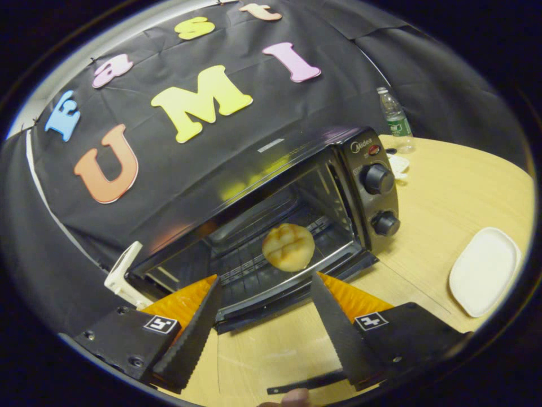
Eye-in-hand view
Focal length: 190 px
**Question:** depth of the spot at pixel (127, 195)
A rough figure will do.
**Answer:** I'd say 515 millimetres.

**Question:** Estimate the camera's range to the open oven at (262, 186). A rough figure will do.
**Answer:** Approximately 146 millimetres.

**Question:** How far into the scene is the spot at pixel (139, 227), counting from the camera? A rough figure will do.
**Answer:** It's roughly 540 millimetres from the lens.

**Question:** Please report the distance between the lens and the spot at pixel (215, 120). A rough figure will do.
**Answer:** Roughly 602 millimetres.

